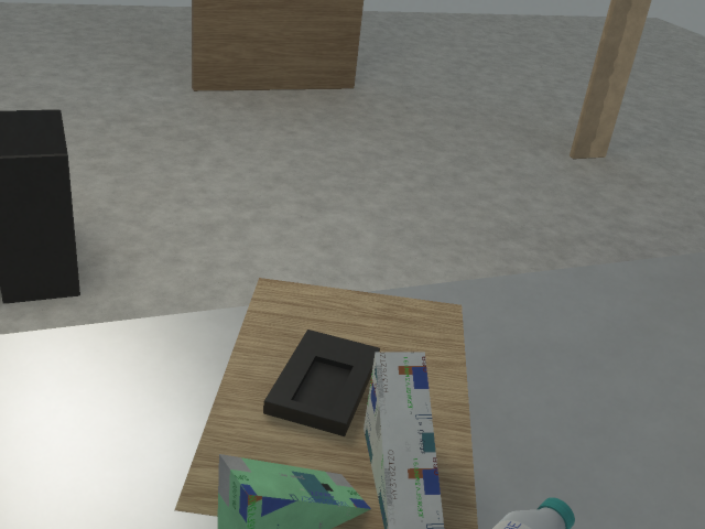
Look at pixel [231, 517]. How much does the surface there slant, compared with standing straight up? ~0 deg
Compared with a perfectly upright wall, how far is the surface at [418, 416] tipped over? ~59 deg
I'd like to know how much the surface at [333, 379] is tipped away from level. ~0 deg
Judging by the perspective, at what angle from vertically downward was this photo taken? ~60 deg
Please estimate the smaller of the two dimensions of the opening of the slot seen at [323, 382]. ~4 centimetres
